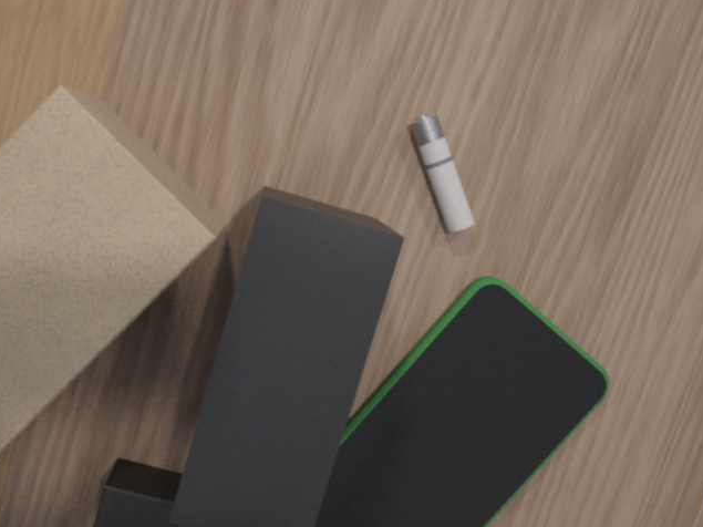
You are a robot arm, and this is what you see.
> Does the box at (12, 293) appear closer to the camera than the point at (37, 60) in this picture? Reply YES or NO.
YES
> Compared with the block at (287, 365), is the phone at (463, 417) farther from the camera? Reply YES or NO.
YES
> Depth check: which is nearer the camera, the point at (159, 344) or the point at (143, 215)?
point at (143, 215)
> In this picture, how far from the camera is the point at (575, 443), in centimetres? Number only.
31.1
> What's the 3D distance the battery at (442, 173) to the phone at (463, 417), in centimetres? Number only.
9.7
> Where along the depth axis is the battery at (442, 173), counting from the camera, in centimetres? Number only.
27.8
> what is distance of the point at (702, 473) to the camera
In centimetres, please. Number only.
31.9
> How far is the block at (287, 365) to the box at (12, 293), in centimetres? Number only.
9.0
